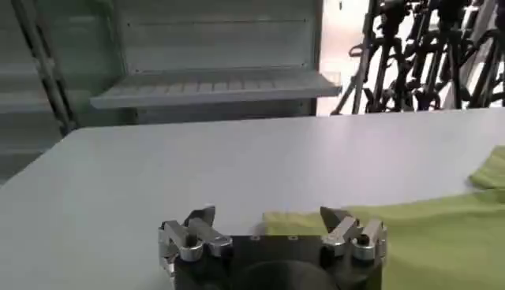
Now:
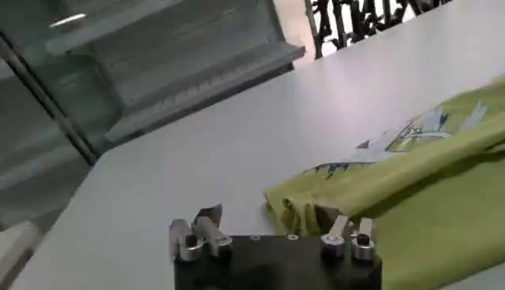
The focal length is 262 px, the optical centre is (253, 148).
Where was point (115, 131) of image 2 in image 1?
[104, 98]
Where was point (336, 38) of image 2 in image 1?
[371, 89]
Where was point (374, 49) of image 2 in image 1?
[445, 130]
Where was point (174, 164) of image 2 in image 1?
[162, 192]
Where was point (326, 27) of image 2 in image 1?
[364, 75]
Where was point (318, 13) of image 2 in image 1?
[362, 58]
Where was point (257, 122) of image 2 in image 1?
[292, 174]
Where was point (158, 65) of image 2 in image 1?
[179, 46]
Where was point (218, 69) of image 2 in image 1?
[241, 75]
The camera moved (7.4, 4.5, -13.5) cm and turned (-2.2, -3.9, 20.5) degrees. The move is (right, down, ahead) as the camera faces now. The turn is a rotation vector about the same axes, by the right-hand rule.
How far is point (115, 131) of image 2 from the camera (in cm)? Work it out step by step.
In image 1: (104, 98)
Lens distortion: small
With the camera's turn undone = (104, 98) rotated by (2.2, 3.9, -20.5) degrees = (116, 140)
Parallax in y = 140 - 131 = 9 px, too small to triangulate
Estimated depth ~ 106.7 cm
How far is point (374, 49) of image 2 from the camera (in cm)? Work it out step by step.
In image 1: (445, 130)
Lens distortion: small
With the camera's turn undone = (445, 130) rotated by (2.2, 3.9, -20.5) degrees = (453, 45)
Parallax in x = 453 - 374 = 79 px
Pixels from centre = 453 - 253 = 200 px
Depth = (focal length * move right - pixels from centre * move ahead) / parallax = (262 * 7.4 - 200 * (-13.5)) / 79 = (1938.8 - (-2700)) / 79 = 4638.8 / 79 = 58.7 cm
